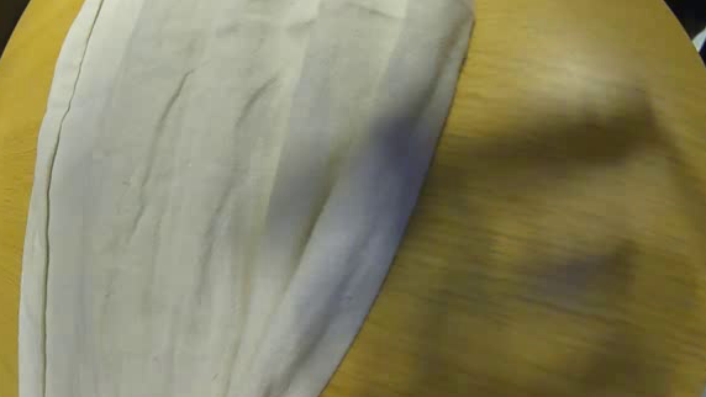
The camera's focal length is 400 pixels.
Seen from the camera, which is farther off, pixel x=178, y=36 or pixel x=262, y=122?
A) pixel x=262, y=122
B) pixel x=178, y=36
B
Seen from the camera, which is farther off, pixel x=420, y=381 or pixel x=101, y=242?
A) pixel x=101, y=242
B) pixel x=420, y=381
A
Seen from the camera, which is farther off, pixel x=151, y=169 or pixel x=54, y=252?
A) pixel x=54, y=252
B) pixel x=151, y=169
A
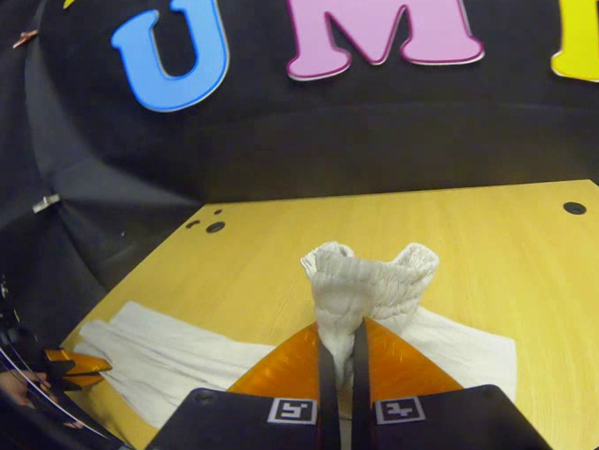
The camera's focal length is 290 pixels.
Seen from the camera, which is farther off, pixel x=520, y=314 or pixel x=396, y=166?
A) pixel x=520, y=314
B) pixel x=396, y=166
B
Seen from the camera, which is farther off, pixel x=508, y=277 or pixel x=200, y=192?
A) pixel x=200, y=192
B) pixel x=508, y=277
A
